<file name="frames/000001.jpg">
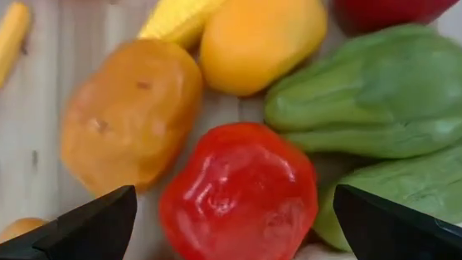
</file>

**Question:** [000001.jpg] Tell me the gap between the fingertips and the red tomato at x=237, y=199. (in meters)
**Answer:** roughly 0.007 meters

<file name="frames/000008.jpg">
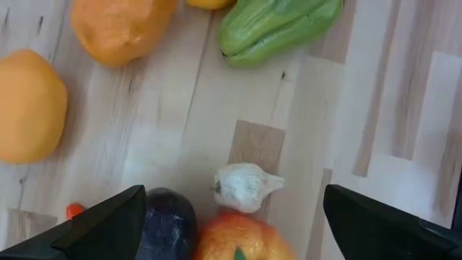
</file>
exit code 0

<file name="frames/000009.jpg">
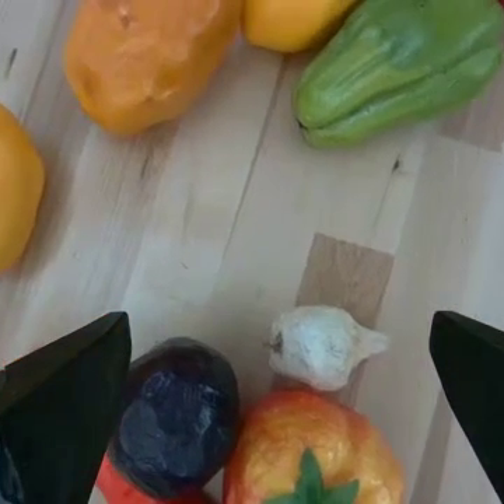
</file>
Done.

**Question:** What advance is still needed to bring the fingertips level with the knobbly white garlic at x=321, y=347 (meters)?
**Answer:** roughly 0.080 meters

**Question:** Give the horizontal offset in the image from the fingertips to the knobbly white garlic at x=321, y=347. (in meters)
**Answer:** 0.026 meters right

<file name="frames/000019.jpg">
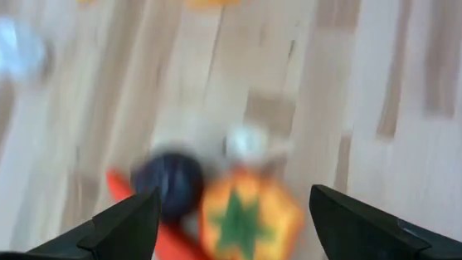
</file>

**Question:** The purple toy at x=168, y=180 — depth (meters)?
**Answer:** roughly 0.203 meters

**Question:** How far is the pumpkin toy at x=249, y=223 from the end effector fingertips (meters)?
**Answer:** roughly 0.082 meters

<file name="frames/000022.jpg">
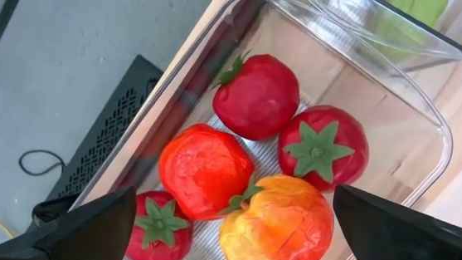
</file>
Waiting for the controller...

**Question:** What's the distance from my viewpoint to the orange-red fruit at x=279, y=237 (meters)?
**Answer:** roughly 0.155 meters

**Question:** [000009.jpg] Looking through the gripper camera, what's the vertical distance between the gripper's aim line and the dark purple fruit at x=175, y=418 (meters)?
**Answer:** 0.065 meters down

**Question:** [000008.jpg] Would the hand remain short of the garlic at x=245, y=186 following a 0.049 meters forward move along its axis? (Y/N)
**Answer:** Y

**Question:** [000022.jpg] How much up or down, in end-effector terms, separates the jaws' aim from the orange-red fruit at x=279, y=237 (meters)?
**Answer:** 0.044 meters down

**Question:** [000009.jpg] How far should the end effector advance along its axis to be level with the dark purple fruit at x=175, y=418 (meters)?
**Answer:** roughly 0.049 meters

